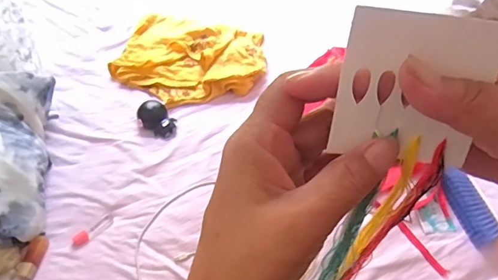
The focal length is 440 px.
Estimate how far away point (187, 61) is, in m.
1.030
